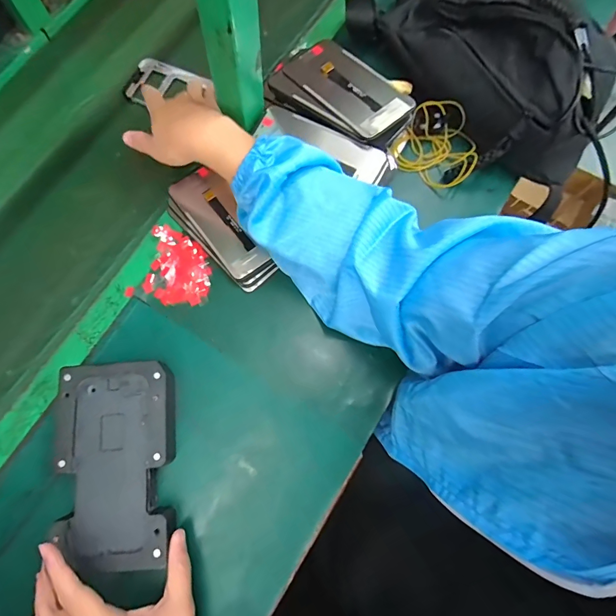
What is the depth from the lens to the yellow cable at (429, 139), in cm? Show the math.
Edge pixels: (434, 100), (434, 190)
Actual size across the view ≈ 10.9 cm
Apparent size = 190 - 100 = 90 px
Focal length ≈ 380 px
Distance from the camera = focal length · actual size / apparent size = 380 · 10.9 / 90 = 46.0 cm
